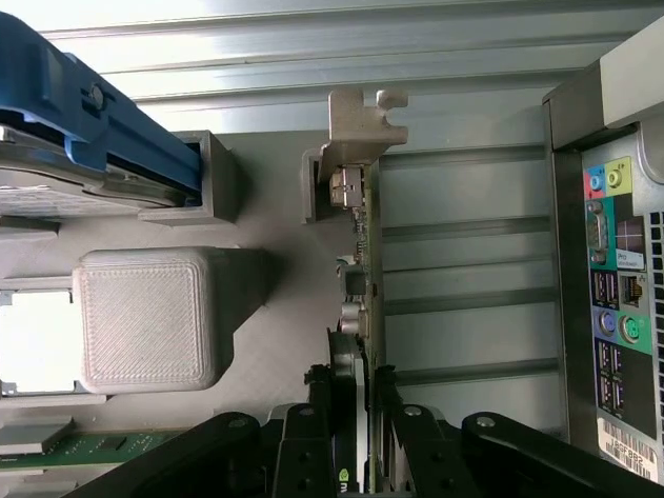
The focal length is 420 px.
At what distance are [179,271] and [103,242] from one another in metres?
0.167

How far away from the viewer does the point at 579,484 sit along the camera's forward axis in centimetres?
7.8

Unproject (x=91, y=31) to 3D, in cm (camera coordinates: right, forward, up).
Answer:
(-13.1, 22.3, 11.8)

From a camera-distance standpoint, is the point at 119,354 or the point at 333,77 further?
the point at 333,77

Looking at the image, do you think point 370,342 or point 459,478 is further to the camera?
point 370,342

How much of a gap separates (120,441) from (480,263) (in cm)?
21.1

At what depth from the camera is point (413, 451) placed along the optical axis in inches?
3.35

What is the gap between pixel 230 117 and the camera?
0.225 m

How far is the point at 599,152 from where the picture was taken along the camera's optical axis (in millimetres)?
198

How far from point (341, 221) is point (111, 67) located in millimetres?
151

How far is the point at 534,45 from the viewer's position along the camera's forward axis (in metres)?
0.226

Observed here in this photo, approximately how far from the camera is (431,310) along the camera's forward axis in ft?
0.744

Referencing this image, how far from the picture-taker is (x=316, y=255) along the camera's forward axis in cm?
22.2

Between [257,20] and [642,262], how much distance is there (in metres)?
0.222

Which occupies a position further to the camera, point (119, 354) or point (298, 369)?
point (298, 369)

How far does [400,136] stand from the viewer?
0.344 ft

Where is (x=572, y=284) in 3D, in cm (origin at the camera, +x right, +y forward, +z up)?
(12.3, 21.0, -1.8)
